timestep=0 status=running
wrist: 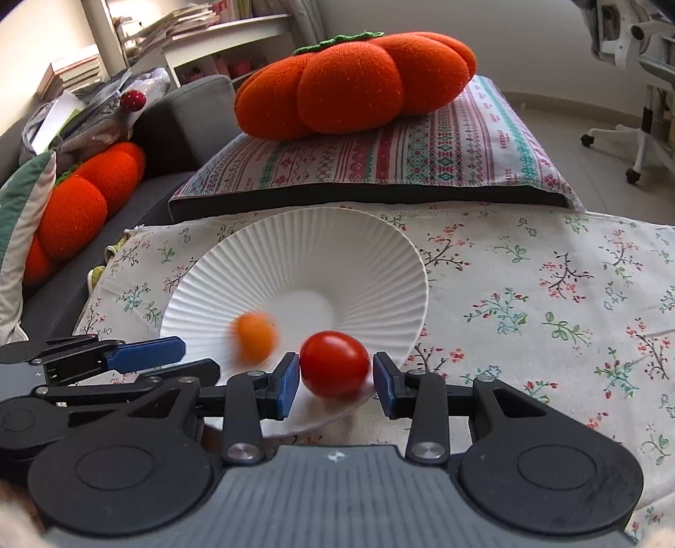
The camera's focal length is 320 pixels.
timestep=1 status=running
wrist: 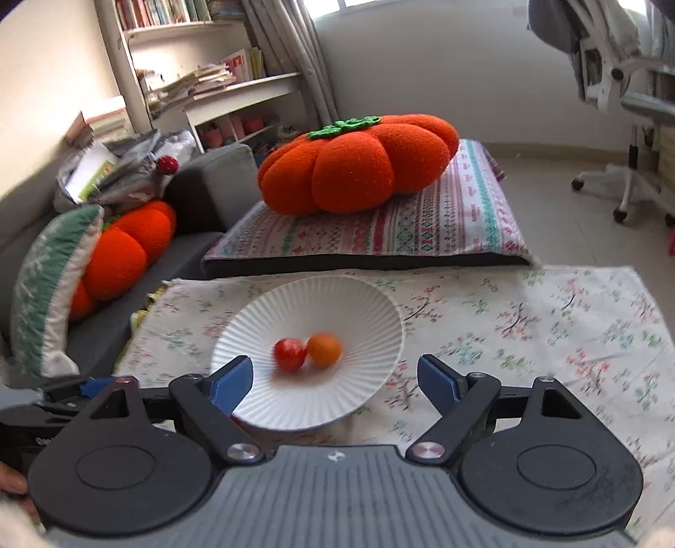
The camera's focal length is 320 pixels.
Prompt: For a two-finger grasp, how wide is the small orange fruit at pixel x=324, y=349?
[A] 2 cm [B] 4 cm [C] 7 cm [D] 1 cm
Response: [B]

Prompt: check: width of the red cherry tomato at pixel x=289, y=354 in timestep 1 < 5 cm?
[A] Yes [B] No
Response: [A]

